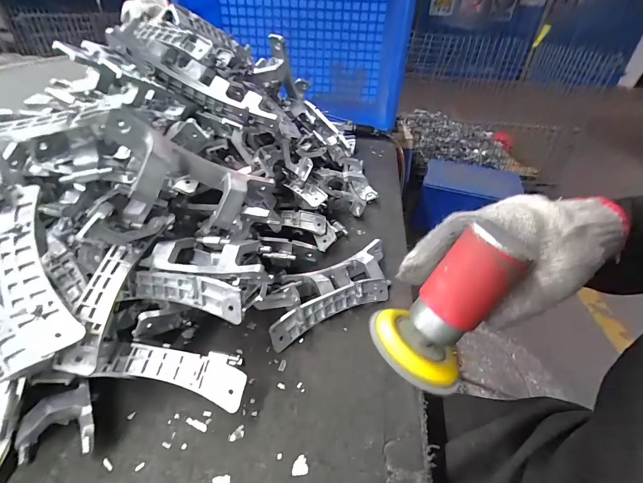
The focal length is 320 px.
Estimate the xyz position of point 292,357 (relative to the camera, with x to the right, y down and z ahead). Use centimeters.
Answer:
(-3.0, 11.9, 32.9)

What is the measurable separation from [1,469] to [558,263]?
1.380ft

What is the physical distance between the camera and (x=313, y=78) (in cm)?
109.6

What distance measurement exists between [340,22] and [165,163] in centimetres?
97.8

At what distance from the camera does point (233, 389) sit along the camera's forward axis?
0.264 metres

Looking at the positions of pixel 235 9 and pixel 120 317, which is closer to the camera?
pixel 120 317

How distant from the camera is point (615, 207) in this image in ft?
0.802

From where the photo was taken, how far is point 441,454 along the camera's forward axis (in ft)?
1.126

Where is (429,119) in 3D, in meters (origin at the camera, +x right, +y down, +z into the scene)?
(0.849, -0.954, 2.501)

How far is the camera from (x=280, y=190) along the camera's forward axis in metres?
0.507

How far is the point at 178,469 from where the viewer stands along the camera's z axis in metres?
0.247

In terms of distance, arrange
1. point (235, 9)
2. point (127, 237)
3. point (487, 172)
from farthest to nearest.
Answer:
point (487, 172) > point (235, 9) > point (127, 237)

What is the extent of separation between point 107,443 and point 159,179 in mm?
218

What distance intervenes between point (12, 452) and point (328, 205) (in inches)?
17.86

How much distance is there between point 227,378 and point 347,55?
1065 millimetres

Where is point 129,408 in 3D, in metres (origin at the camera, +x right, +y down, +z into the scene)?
(-0.168, 0.146, 0.280)

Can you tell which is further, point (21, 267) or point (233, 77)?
point (233, 77)

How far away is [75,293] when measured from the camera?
0.310 m

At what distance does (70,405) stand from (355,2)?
1171mm

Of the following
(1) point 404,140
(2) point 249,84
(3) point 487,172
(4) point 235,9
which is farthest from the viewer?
(3) point 487,172

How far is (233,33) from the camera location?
0.993m

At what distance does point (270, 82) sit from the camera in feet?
1.635

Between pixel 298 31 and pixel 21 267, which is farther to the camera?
pixel 298 31
